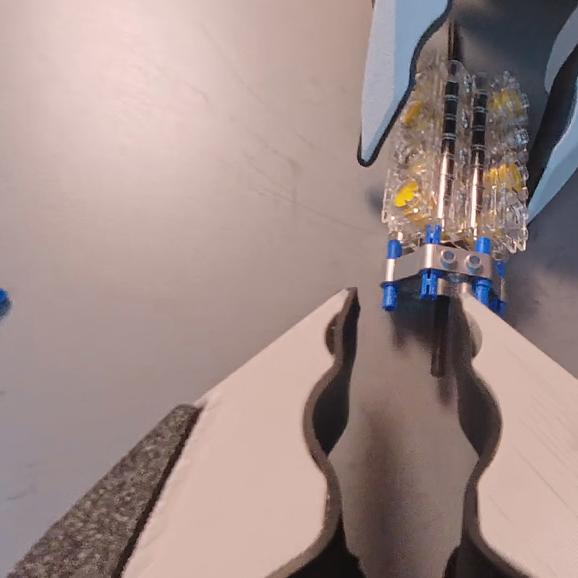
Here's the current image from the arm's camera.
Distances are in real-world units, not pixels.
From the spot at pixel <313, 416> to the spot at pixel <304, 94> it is 15.2 centimeters.
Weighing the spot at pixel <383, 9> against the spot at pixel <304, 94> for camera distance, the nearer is the spot at pixel <383, 9>.
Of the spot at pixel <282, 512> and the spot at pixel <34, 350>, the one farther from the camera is the spot at pixel <34, 350>.
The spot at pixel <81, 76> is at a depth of 21.4 centimeters.
